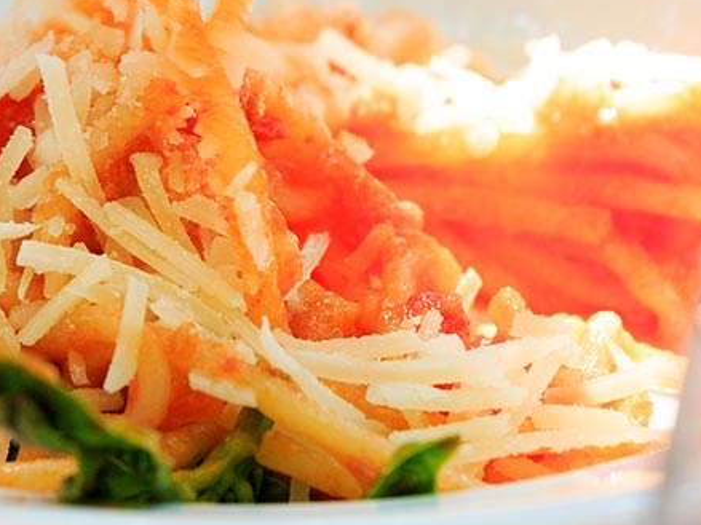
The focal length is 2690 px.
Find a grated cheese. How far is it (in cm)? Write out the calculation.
Location: (67, 125)
Endpoints: (45, 56), (98, 198)
Apparent size = √((98 - 45)² + (198 - 56)²) = 152 px
Real size ≈ 2.6 cm
Distance = focal length · real size / apparent size = 2690 · 2.6 / 152 = 46.0 cm
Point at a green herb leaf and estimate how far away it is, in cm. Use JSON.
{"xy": [66, 433], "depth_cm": 36.1}
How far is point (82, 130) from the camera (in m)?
0.455
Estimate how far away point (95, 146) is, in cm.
45.4
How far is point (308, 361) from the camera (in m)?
0.426
